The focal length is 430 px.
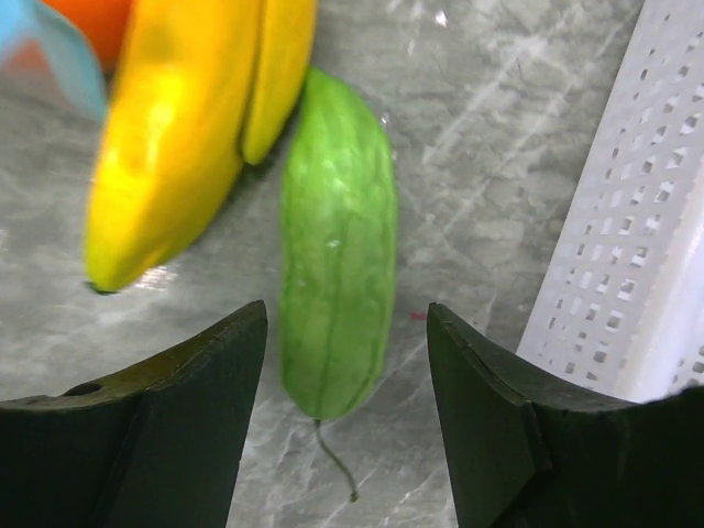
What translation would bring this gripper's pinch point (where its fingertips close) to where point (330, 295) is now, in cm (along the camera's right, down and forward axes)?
(-0.5, -0.7, 0.0)

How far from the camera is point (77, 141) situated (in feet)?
0.535

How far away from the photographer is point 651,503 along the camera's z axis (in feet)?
0.131

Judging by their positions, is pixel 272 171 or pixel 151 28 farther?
pixel 272 171

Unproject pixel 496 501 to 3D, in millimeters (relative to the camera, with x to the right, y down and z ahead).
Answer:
(24, 42, 75)

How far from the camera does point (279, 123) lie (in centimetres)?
14.6

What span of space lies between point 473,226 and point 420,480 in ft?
0.422

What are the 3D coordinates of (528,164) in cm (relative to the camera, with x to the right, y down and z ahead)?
(7.8, -4.5, 20.1)

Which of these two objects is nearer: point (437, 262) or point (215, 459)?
point (215, 459)

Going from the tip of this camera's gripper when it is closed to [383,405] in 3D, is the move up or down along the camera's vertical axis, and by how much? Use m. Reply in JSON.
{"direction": "down", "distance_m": 0.050}

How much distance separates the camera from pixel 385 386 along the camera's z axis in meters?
0.204

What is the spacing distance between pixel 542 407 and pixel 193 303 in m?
0.153

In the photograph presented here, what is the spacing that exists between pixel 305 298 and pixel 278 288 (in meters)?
0.039

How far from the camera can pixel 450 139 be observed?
192 millimetres

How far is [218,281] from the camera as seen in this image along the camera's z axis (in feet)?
0.595

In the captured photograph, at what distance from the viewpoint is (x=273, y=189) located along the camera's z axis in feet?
0.591

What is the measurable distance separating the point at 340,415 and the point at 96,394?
4.31 inches

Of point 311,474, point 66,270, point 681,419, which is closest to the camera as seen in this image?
point 681,419

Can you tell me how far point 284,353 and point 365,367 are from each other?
1.21 inches

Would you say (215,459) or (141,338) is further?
(141,338)

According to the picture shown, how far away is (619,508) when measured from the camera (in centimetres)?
4.4

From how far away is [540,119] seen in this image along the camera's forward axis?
7.82 inches

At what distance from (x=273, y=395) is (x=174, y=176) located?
0.116 meters

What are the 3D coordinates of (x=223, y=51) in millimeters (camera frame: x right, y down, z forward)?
(-35, -54, 110)

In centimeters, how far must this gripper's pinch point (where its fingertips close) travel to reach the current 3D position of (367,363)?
2.4

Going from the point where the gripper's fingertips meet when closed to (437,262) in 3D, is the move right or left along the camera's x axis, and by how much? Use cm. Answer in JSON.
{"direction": "right", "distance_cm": 4.1}

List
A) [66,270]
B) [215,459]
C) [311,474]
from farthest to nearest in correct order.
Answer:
[311,474]
[66,270]
[215,459]
